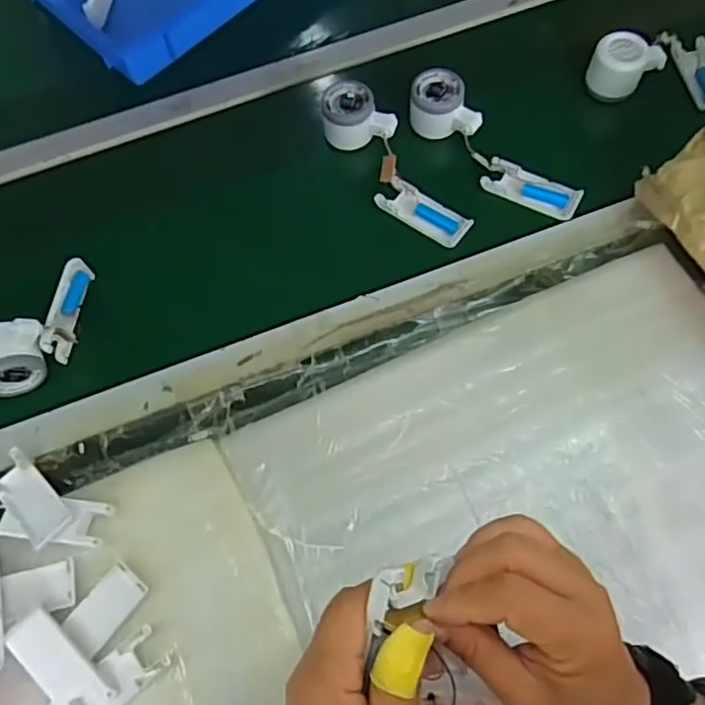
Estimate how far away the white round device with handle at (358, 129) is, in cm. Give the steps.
Edges: (329, 87), (453, 247)
True size ≈ 22.2 cm
Apparent size = sqrt((453 - 329)^2 + (247 - 87)^2) = 202 px
Focal length ≈ 630 px
Depth = focal length * true size / apparent size = 630 * 22.2 / 202 = 69.2 cm
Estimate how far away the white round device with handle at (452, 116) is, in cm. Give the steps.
Edges: (415, 79), (567, 220)
True size ≈ 22.8 cm
Apparent size = sqrt((567 - 415)^2 + (220 - 79)^2) = 207 px
Depth = focal length * true size / apparent size = 630 * 22.8 / 207 = 69.4 cm
